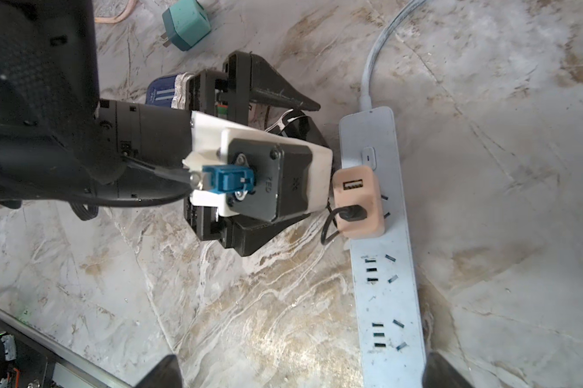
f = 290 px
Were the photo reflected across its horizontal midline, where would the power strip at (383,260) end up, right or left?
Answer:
Right.
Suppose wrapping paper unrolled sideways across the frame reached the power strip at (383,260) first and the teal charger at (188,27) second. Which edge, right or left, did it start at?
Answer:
Right.
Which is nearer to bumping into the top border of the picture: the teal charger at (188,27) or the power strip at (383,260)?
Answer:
The teal charger.
